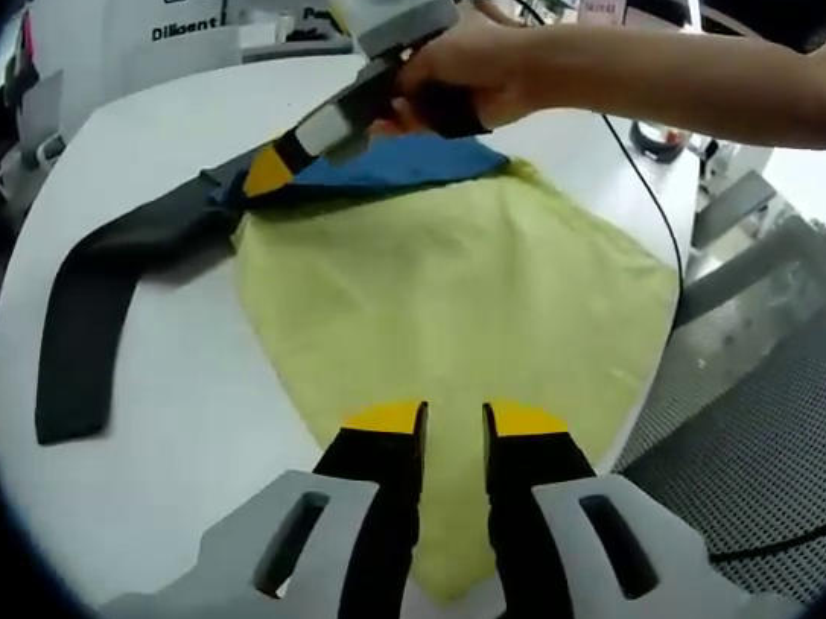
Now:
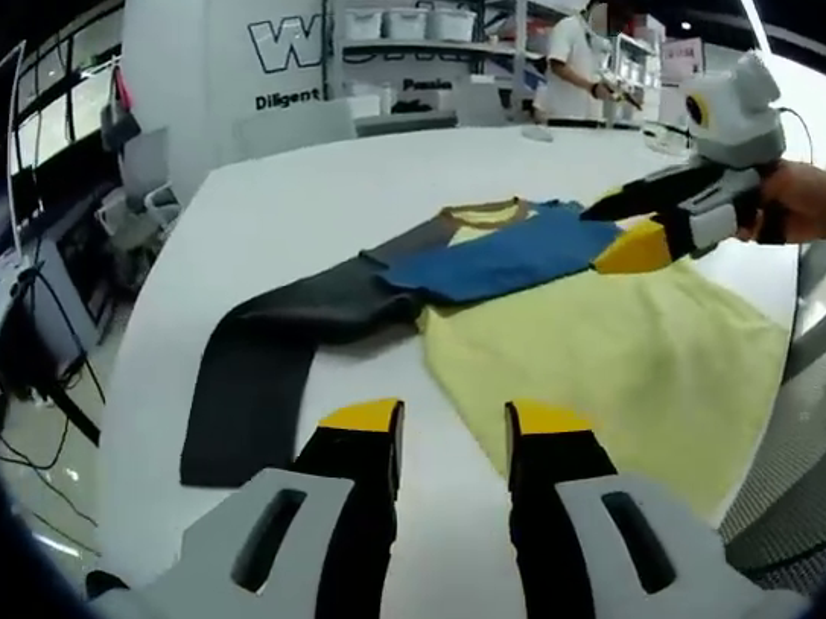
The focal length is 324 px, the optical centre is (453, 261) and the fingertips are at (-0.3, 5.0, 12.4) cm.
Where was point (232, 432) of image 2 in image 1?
[71, 379]
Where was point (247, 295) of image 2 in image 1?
[92, 228]
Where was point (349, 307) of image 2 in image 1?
[164, 229]
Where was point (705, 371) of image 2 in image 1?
[579, 311]
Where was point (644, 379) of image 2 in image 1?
[504, 316]
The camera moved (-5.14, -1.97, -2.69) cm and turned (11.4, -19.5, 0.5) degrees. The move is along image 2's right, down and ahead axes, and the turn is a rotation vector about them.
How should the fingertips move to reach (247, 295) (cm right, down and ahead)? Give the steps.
Match in image 1: (92, 228)
Lens distortion: too large to triangulate
Estimated depth ≈ 28.1 cm
Right of the camera ≈ -21.1 cm
Down from the camera ≈ 3.5 cm
From the fingertips = (right, down, depth) − fingertips = (-21.1, 3.5, 28.1) − (-0.3, 5.0, 12.4) = (-20.8, -1.5, 15.7) cm
Is that point where the fingertips would close? no
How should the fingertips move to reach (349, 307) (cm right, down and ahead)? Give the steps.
Match in image 1: (164, 229)
Lens distortion: too large to triangulate
Estimated depth ≈ 24.9 cm
Right of the camera ≈ -8.4 cm
Down from the camera ≈ 3.7 cm
From the fingertips = (right, down, depth) − fingertips = (-8.4, 3.7, 24.9) − (-0.3, 5.0, 12.4) = (-8.1, -1.3, 12.5) cm
Is that point where the fingertips would close? no
